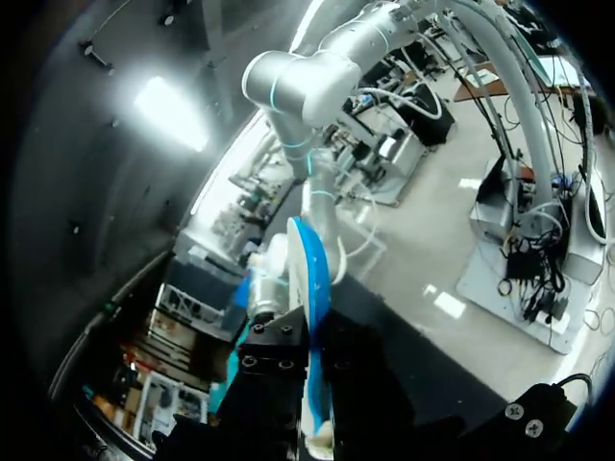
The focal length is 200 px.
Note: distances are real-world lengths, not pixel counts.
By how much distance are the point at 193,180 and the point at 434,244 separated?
18.215ft

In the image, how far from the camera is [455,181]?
127.7cm

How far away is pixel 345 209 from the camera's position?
2.625 metres

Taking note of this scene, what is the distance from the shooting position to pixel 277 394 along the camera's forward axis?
0.055 metres

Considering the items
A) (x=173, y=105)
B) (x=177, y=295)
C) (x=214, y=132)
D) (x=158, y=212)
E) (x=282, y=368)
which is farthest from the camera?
(x=214, y=132)

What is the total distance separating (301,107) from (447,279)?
119.6 cm

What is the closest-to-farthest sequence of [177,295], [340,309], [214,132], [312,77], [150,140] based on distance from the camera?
[312,77] < [340,309] < [150,140] < [177,295] < [214,132]

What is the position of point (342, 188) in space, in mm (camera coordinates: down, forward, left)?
(-735, 3045, -450)

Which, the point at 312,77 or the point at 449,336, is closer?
the point at 312,77

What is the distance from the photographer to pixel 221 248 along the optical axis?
15.870 feet

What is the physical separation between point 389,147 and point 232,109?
15.135 ft

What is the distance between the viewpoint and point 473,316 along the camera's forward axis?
749 millimetres

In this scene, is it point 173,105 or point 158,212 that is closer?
point 173,105

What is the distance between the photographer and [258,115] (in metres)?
4.575

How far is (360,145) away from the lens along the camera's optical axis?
2198 mm

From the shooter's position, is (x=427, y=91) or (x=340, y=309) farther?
(x=427, y=91)

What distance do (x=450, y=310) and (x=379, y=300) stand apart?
2.418ft

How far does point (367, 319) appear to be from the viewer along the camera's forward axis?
50.4cm

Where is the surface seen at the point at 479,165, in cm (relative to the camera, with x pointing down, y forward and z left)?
(-54.5, 109.6, -127.9)

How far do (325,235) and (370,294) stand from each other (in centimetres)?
25.1

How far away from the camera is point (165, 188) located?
368.5cm

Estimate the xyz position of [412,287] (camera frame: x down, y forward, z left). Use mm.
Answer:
(340, 1211, -662)

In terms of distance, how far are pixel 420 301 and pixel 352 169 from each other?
2.527 m
